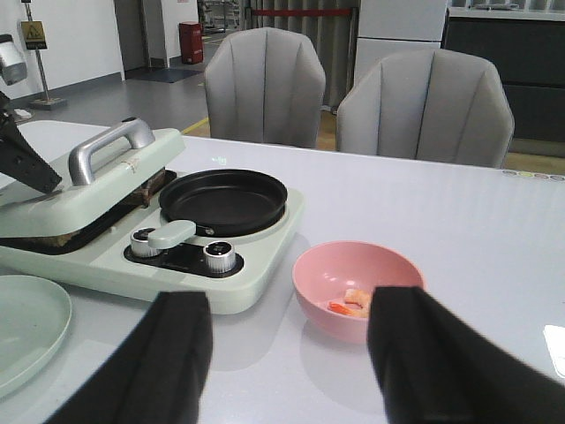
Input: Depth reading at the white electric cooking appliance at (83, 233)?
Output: Roughly 50.3 centimeters
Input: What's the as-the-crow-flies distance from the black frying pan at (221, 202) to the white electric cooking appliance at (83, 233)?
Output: Roughly 17.4 centimeters
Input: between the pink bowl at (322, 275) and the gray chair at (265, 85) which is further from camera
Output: The gray chair
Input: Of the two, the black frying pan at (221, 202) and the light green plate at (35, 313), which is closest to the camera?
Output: The light green plate
